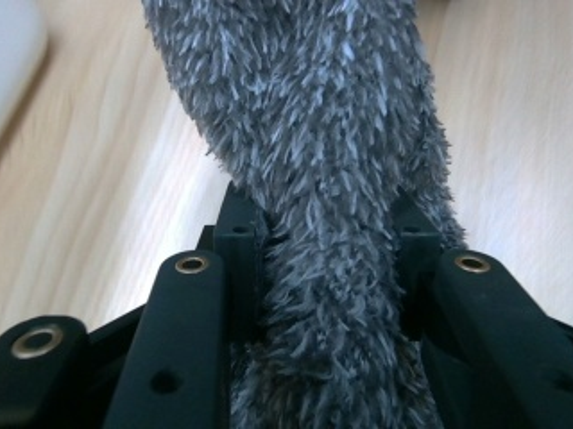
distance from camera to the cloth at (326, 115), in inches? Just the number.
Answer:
3.3
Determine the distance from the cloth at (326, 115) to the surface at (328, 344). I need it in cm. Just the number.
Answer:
4.7
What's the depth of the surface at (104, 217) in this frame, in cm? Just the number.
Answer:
17.2
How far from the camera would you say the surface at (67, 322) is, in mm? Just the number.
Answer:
63
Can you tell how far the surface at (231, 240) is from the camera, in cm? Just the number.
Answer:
7.8
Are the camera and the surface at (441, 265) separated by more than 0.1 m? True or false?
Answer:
false
